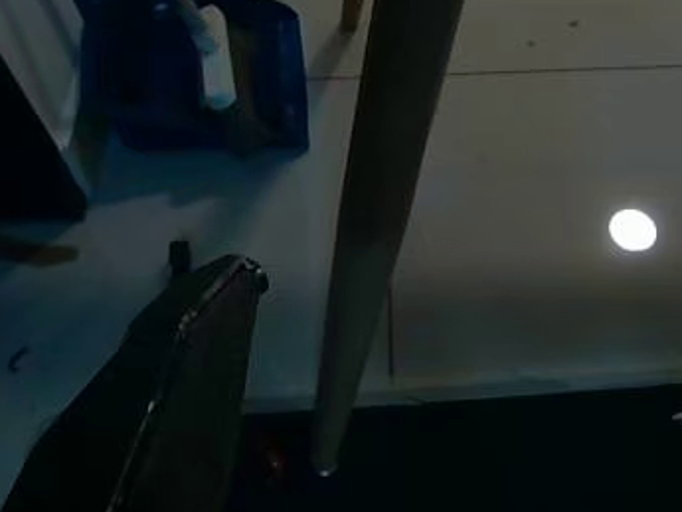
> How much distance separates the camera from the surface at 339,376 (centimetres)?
67.9 cm
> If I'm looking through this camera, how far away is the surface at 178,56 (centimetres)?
106.0 cm
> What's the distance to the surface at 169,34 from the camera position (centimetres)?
105.5 cm
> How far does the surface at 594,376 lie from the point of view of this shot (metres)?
0.860 m
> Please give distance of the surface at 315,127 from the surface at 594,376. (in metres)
0.473 m
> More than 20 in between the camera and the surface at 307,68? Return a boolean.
true
